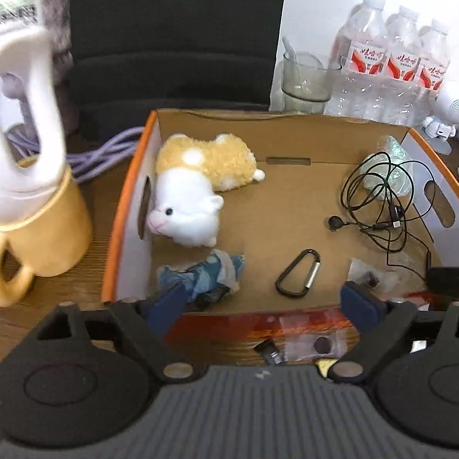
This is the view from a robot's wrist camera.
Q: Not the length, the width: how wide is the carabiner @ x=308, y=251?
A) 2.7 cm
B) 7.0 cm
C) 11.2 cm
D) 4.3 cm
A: A
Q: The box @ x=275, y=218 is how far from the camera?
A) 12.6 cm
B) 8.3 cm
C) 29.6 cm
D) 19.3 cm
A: C
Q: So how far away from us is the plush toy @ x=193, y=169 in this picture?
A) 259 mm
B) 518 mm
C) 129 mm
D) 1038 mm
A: A
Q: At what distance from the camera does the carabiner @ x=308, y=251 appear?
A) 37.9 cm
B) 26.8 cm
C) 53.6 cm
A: B
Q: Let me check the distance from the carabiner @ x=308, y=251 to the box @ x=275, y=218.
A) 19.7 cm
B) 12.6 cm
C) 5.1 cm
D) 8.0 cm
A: C
